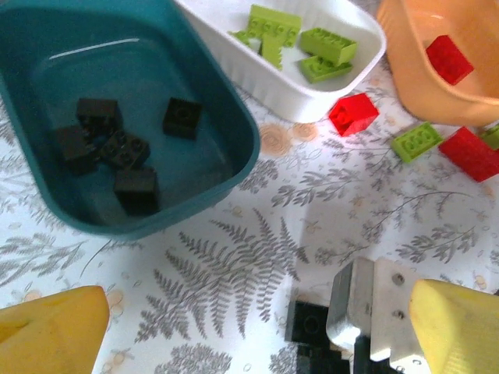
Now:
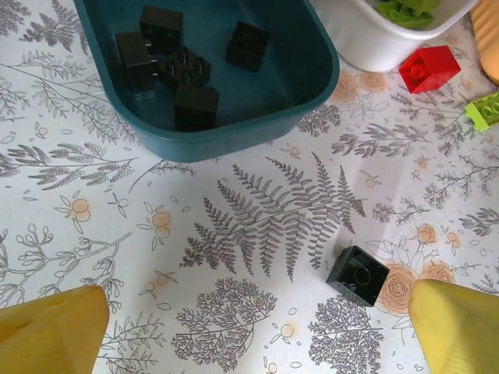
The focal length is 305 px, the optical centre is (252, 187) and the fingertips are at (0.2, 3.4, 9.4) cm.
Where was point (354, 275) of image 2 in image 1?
[304, 324]
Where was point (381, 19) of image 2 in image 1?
[298, 84]
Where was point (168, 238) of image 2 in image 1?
[122, 315]
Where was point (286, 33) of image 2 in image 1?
[215, 106]
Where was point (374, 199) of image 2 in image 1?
[315, 244]
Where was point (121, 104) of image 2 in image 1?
[57, 207]
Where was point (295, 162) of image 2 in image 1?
[238, 221]
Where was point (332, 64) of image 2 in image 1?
[253, 137]
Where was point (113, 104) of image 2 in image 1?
[50, 209]
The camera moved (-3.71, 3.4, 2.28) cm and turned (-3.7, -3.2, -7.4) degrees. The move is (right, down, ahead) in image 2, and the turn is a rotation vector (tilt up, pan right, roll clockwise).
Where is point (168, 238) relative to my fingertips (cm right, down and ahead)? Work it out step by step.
Match in image 1: (122, 315)
Lens distortion: small
Corrected for the turn = (122, 315) rotated by (3.7, 3.2, 7.4) degrees = (131, 274)
Shift in x = 131 − 168 = -37 px
Pixels from centre = 131 − 252 = -121 px
Depth = (focal length × move right − pixels from centre × move ahead) ÷ shift = (305 × (-3.71) − (-121) × 2.28) ÷ (-37) = (-1131.55 − (-275.88)) ÷ (-37) = -855.67 ÷ (-37) = 23.1 cm
Right of the camera = (x − centre x) × depth ÷ focal length = (168 − 252) × 23.1 ÷ 305 = -6.4 cm
Down from the camera = (y − centre y) × depth ÷ focal length = (238 − 187) × 23.1 ÷ 305 = 3.9 cm
Offset = (right, down, depth) − fingertips = (-6.4, 3.9, 23.1) − (0.2, 3.4, 9.4) = (-6.6, 0.5, 13.7) cm
Between the fingers? no
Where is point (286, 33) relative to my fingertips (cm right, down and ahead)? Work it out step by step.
Match in image 1: (215, 106)
Lens distortion: small
Corrected for the turn = (215, 106) rotated by (3.7, 3.2, 7.4) degrees = (244, 82)
Shift in y = 82 − 33 = 49 px
Pixels from centre = 82 − 187 = -105 px
Depth = (focal length × move down − pixels from centre × move ahead) ÷ shift = (305 × 3.4 − (-105) × 2.28) ÷ 49 = (1037 − (-239.4)) ÷ 49 = 1276.4 ÷ 49 = 26.0 cm
Right of the camera ≈ 3.0 cm
Down from the camera ≈ -13.2 cm
Offset = (right, down, depth) − fingertips = (3.0, -13.2, 26.0) − (0.2, 3.4, 9.4) = (2.8, -16.6, 16.6) cm
Between the fingers? no
